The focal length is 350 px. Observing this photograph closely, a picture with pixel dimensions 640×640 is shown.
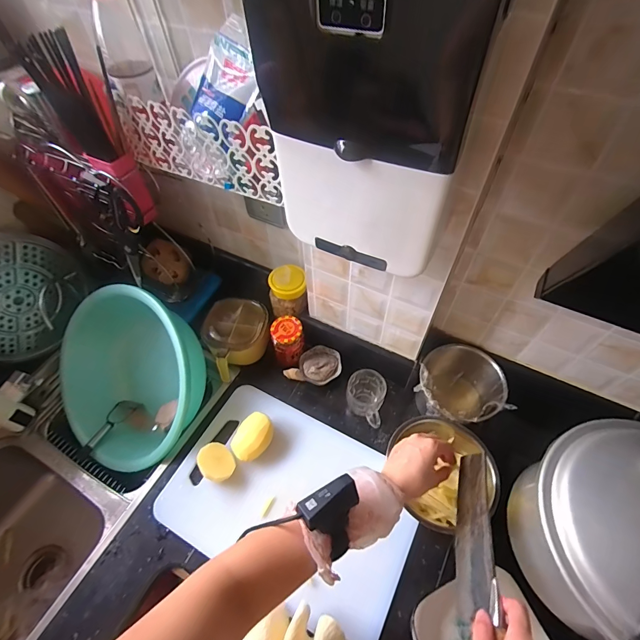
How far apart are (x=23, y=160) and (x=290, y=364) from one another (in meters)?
0.611

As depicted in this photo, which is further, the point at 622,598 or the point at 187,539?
the point at 187,539

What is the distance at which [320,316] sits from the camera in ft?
2.430

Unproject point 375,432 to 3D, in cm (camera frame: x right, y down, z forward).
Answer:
(11.3, 23.0, 71.0)

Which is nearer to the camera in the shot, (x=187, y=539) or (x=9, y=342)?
(x=187, y=539)

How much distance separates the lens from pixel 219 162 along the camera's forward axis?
509 mm

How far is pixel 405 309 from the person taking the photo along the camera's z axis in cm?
59.3

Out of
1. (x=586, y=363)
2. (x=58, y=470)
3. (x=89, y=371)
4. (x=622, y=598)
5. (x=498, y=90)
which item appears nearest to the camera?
(x=498, y=90)

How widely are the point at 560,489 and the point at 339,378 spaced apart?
434mm

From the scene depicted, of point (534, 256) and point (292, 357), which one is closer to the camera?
point (534, 256)

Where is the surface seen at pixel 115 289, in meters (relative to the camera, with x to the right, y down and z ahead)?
(-0.420, -0.062, 0.724)

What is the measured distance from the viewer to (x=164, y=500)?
64.3 centimetres

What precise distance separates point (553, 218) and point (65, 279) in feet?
3.060

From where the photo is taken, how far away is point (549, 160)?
1.362 ft

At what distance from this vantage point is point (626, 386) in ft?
1.954

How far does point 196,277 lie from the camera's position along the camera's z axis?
0.860m

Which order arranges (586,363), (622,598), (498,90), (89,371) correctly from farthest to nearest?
(89,371), (586,363), (622,598), (498,90)

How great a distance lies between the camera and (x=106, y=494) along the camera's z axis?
69.6 cm

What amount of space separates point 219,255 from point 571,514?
2.609ft

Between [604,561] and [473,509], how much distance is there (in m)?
0.141

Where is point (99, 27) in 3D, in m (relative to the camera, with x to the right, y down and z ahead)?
(-0.283, -0.374, 0.461)

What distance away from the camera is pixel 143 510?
637 millimetres

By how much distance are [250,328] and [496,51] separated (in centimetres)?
63.8
